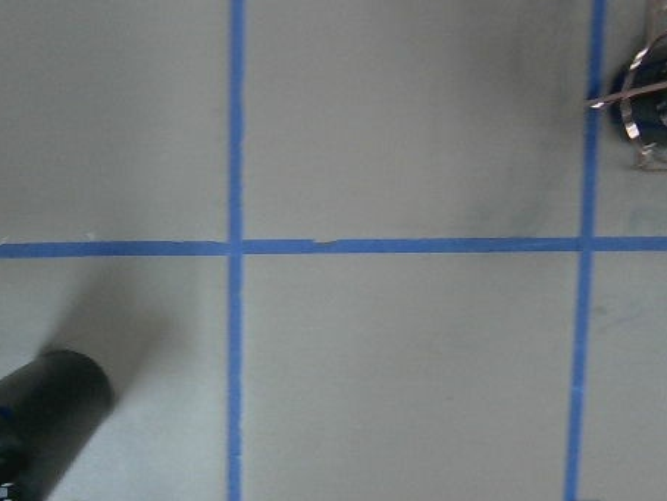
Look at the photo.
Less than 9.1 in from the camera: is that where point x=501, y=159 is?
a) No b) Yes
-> a)
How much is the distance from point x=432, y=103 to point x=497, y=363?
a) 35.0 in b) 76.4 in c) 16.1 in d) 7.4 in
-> d)
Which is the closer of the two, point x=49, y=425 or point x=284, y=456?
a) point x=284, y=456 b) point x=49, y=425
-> b)
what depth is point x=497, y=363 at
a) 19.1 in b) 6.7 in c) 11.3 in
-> a)
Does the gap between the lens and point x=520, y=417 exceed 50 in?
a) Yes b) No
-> b)
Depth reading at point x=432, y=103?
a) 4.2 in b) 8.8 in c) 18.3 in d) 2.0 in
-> c)
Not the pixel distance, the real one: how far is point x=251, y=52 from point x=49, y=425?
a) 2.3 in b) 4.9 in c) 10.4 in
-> c)
